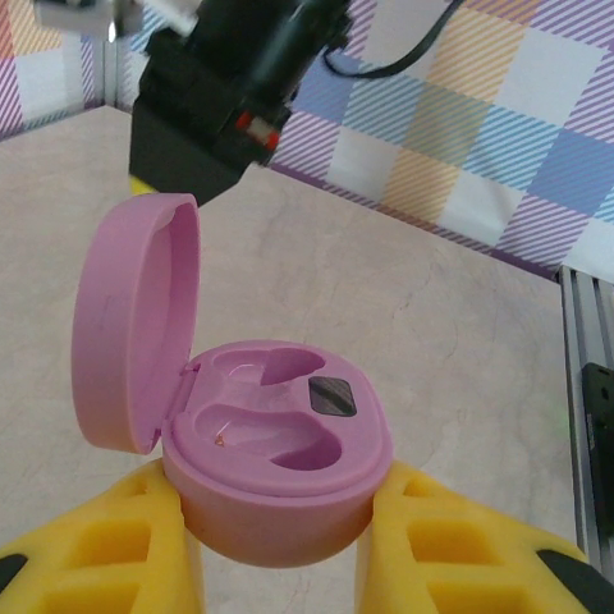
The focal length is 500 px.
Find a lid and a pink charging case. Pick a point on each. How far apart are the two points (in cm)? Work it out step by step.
Lid: at (119, 301), depth ≈ 6.3 cm
Pink charging case: at (278, 448), depth ≈ 8.5 cm
Offset in the image plane ≈ 3.2 cm
Depth offset = 8.5 - 6.3 = 2.2 cm
Straight-line distance = sqrt(offset in the image plane^2 + depth offset^2) = sqrt(3.2^2 + 2.2^2) = 3.9 cm
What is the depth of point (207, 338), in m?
0.438
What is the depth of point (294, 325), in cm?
47.3
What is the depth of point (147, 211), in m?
0.077
